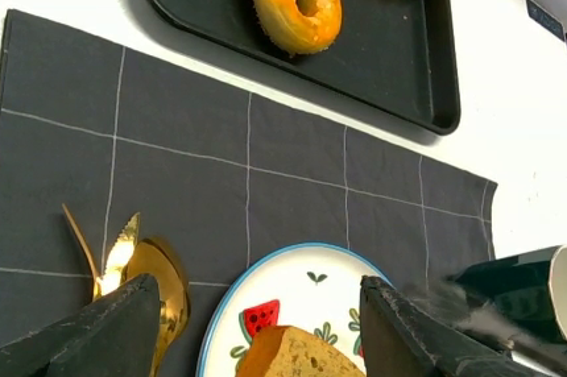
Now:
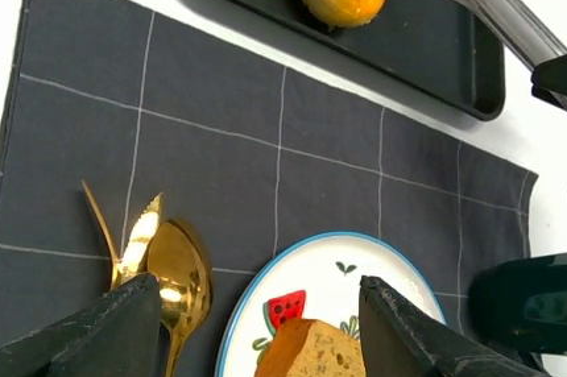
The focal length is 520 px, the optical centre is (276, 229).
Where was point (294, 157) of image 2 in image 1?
[263, 176]
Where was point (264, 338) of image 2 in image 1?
[241, 346]
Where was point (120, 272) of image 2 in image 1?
[101, 289]
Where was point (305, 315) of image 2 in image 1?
[279, 323]
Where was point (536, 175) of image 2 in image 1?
[495, 184]
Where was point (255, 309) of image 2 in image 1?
[231, 319]
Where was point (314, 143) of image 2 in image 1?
[281, 161]
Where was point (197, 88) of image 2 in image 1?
[167, 116]
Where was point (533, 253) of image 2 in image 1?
[497, 256]
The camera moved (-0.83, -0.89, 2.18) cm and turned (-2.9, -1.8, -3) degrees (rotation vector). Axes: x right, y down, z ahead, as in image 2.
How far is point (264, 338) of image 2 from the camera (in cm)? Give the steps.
Same point in image 1: (241, 346)
Lens distortion: small
Corrected for the turn = (241, 346) rotated by (2.9, 1.8, 3) degrees = (252, 317)
Shift in y = 317 - 338 = -21 px
Pixels from centre = 317 - 229 = 88 px
Depth = (focal length * move down - pixels from centre * move ahead) / shift = (520 * (-0.89) - 88 * 2.18) / (-21) = (-462.8 - 191.84) / (-21) = -654.64 / (-21) = 31.2 cm
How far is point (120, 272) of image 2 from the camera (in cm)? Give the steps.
Same point in image 1: (101, 289)
Lens distortion: small
Corrected for the turn = (101, 289) rotated by (2.9, 1.8, 3) degrees = (118, 253)
Shift in y = 253 - 272 = -19 px
Pixels from centre = 253 - 229 = 24 px
Depth = (focal length * move down - pixels from centre * move ahead) / shift = (520 * (-0.89) - 24 * 2.18) / (-19) = (-462.8 - 52.32) / (-19) = -515.12 / (-19) = 27.1 cm
